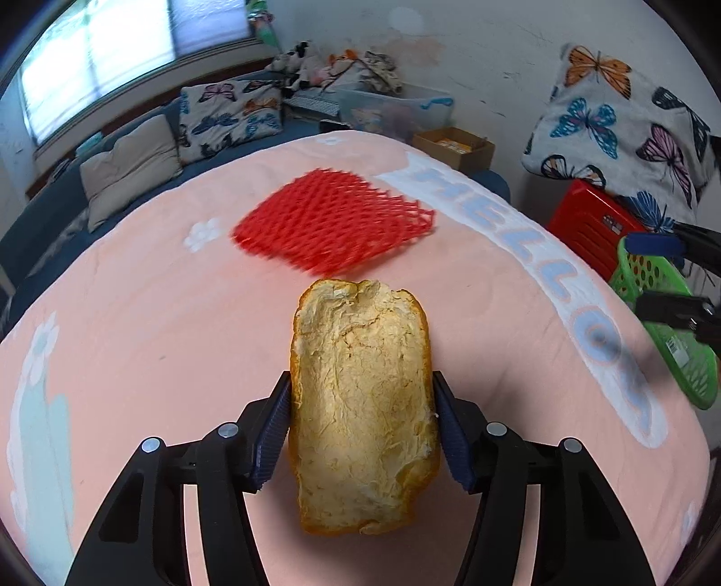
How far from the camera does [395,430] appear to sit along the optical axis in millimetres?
96

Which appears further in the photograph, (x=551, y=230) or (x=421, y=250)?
(x=551, y=230)

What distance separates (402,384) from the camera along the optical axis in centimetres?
10.5

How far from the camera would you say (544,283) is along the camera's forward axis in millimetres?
185

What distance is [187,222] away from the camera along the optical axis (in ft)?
0.772

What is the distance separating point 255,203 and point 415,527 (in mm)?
282

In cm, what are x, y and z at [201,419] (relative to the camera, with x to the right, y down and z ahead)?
(-8.8, 6.3, 12.8)

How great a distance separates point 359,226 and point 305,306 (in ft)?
0.272

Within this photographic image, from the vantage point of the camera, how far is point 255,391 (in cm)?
14.0

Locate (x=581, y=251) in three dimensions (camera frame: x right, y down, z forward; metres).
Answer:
(0.547, -0.136, 0.516)

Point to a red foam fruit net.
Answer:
[334, 226]

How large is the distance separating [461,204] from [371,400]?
0.709ft

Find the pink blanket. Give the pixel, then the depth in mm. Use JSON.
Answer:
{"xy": [135, 338], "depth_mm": 157}

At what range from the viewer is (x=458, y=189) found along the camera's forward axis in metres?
0.262

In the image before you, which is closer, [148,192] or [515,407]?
[515,407]

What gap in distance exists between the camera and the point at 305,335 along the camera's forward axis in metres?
0.116

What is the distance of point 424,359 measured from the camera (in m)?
0.110

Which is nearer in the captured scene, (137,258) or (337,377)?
(337,377)

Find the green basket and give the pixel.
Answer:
(667, 343)

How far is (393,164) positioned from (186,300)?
25.7cm
